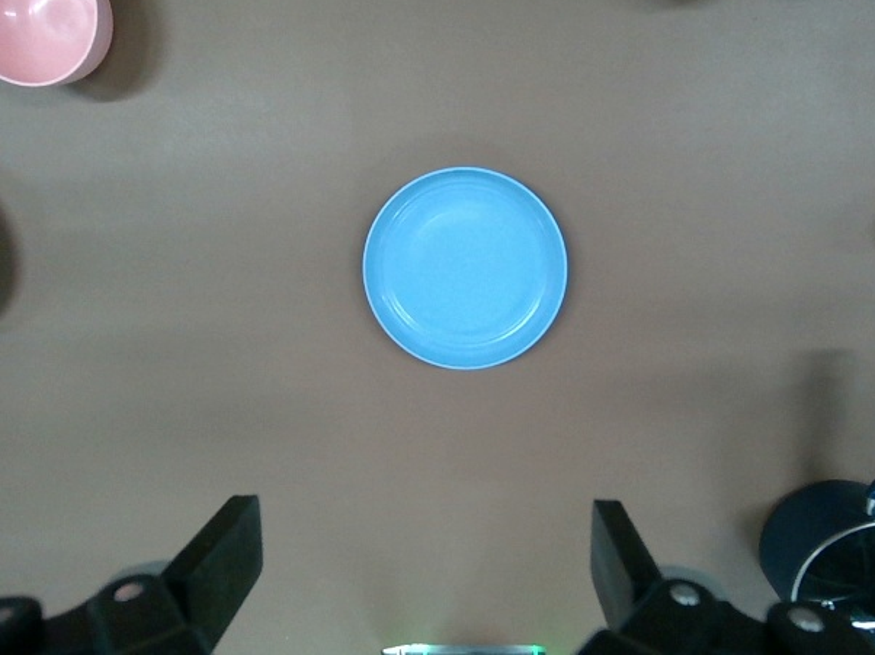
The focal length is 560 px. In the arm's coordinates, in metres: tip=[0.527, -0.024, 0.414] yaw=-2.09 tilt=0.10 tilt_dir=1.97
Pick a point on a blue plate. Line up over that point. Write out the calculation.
Blue plate: at (465, 267)
Going straight down, the gripper lands at: (478, 287)
Gap right in the image ≈ -0.013 m
Gap up in the image ≈ 0.020 m
Image right, in the arm's axes = (cos(yaw), sin(yaw)) = (cos(-2.09), sin(-2.09)) = (-0.496, -0.868)
Image up, in the arm's axes = (-sin(yaw), cos(yaw)) = (0.868, -0.496)
Move = gap right * image right + gap up * image up = -0.013 * (-0.496, -0.868) + 0.020 * (0.868, -0.496) = (0.024, 0.001) m
Target = tip + move = (0.527, -0.024) + (0.024, 0.001) = (0.551, -0.023) m
Length of the move = sqrt(0.024^2 + 0.001^2) = 0.024 m
Lined up before moving (within 0.02 m)? 0.024 >= 0.02, so no
